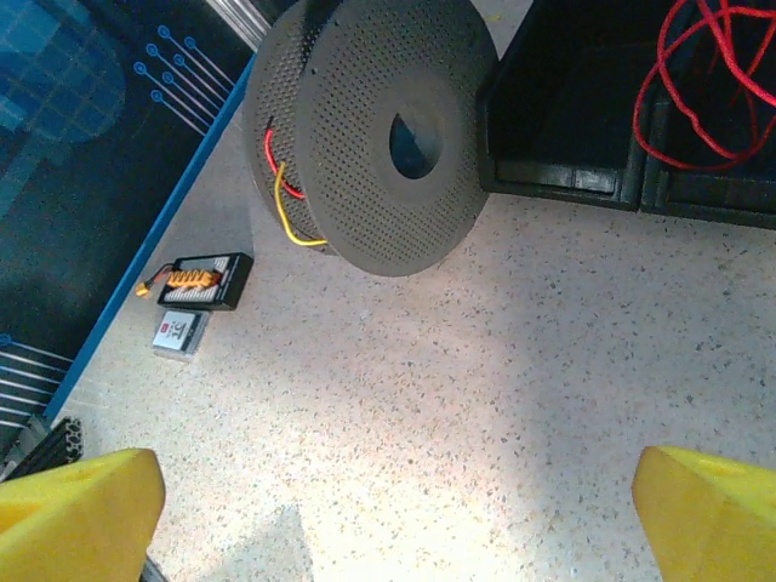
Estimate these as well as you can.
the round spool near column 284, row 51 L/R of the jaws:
Left.
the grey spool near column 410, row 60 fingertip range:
0.280 m.
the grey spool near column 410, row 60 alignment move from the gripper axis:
Right 0.011 m and up 0.074 m.
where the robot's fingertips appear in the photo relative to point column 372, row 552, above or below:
Above.
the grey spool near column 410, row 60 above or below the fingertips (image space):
Above.
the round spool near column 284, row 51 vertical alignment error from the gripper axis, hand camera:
Up 0.079 m.
